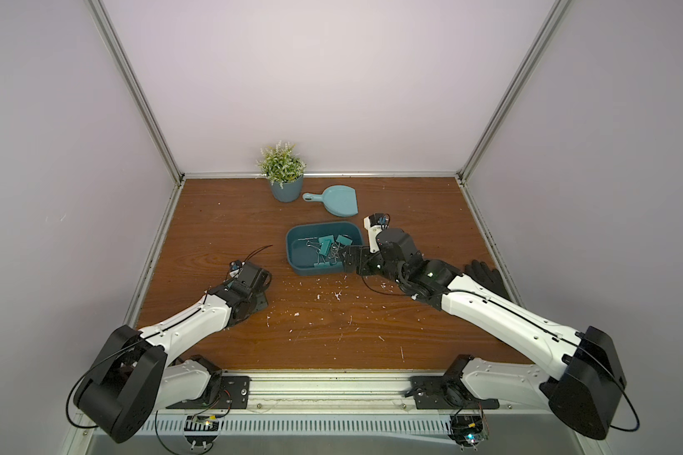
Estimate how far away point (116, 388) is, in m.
0.419
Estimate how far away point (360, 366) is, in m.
0.801
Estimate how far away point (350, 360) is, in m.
0.794
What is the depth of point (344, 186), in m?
1.173
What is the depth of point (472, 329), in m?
0.511
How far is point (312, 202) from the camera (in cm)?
113.3
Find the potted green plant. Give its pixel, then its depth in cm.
(280, 163), 102.9 cm
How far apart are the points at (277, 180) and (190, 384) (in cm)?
63.4
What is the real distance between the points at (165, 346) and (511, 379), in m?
0.590
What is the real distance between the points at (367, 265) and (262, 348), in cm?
38.2
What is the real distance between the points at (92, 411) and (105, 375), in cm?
4.8
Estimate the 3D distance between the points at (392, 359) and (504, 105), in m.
0.865
